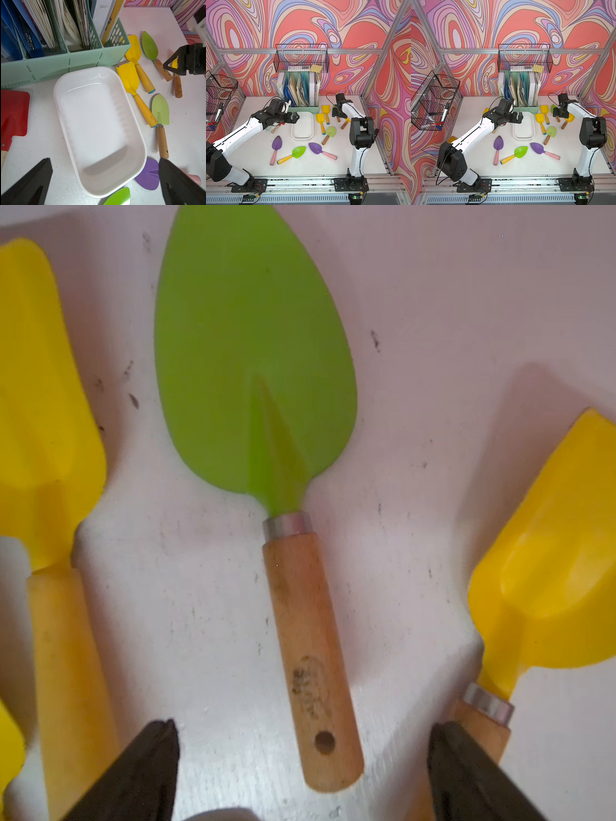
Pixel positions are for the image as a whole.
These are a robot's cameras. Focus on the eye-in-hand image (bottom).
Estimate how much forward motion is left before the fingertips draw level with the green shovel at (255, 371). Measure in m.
The fingertips would draw even with the green shovel at (255, 371) after a forward move of 0.096 meters.
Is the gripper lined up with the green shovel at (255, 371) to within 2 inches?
no
